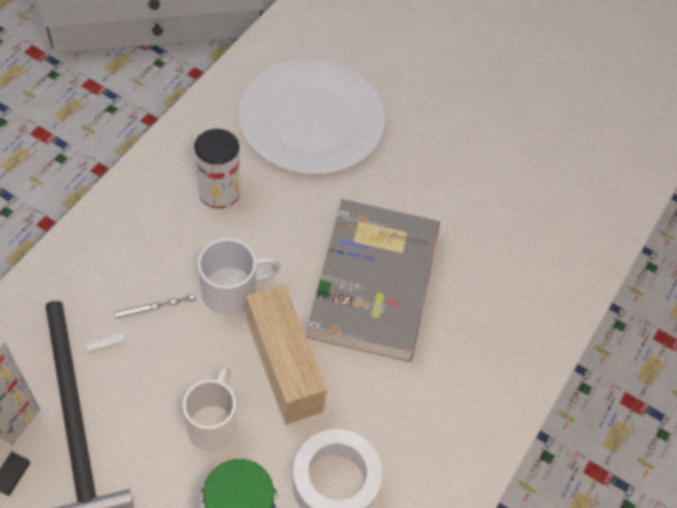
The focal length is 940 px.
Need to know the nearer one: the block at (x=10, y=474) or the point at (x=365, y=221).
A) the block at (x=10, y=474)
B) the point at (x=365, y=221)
A) the block at (x=10, y=474)
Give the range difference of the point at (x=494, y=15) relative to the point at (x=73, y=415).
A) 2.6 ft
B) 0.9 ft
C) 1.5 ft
C) 1.5 ft
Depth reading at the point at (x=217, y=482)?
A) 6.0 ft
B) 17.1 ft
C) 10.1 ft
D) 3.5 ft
D) 3.5 ft
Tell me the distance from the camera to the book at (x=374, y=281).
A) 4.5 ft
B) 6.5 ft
A) 4.5 ft
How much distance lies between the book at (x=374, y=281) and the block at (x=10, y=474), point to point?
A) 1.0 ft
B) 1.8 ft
B) 1.8 ft
